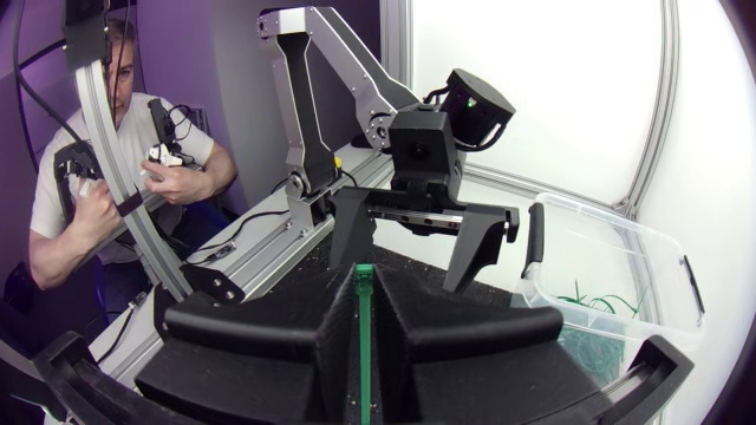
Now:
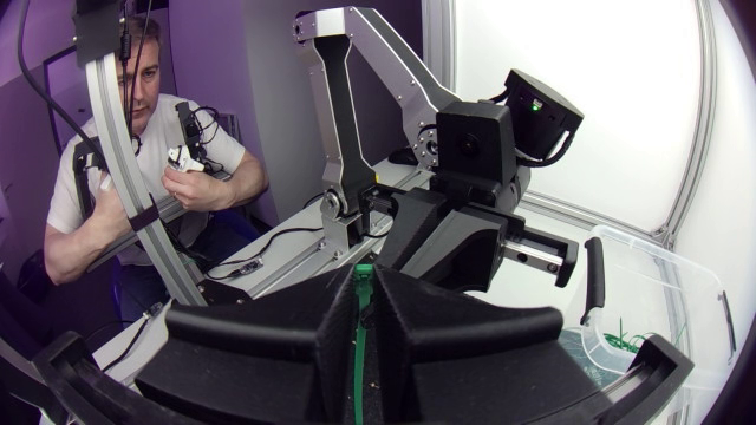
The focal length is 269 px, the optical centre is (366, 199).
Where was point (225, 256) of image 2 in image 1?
[201, 243]
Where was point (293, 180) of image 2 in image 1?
[261, 168]
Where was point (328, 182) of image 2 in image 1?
[292, 165]
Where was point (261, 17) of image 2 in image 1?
[227, 11]
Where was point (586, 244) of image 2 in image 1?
[530, 210]
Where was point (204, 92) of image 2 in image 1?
[173, 88]
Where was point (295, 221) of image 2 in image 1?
[264, 206]
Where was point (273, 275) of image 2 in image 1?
[245, 256]
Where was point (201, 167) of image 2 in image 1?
[180, 161]
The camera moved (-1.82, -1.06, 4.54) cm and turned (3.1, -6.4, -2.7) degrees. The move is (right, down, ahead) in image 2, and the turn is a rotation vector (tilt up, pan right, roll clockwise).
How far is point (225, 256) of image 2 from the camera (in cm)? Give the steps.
Match in image 1: (201, 243)
Lens distortion: too large to triangulate
Depth: about 76.1 cm
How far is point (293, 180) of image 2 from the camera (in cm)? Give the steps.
Match in image 1: (261, 168)
Lens distortion: small
With the camera's turn undone = (261, 168) rotated by (-3.1, 6.4, 2.7) degrees = (296, 180)
Shift in x = 296 - 293 = 3 px, too small to triangulate
Depth: about 154.5 cm
